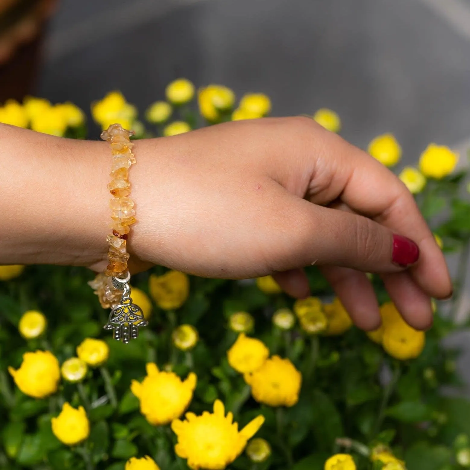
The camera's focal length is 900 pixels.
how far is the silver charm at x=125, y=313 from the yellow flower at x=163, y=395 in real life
About 0.041 m.
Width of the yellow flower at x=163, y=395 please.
0.027 m or so.
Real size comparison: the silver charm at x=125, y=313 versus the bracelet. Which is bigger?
The bracelet is the larger one.
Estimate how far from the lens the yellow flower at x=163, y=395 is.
Somewhere near 0.392 m.
